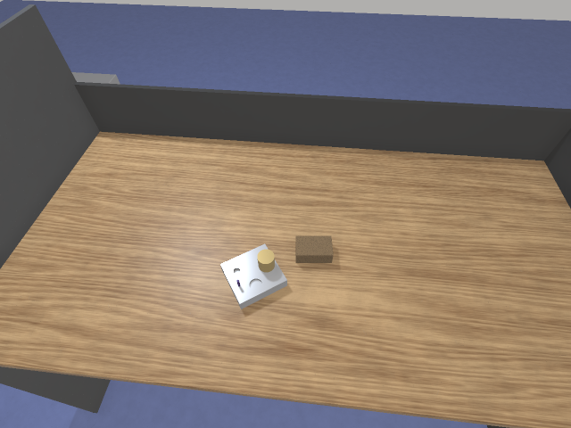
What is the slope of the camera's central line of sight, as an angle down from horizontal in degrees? 52
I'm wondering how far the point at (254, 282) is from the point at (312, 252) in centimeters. 19
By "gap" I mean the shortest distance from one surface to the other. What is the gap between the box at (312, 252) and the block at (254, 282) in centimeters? 6
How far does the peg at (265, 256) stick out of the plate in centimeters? 5
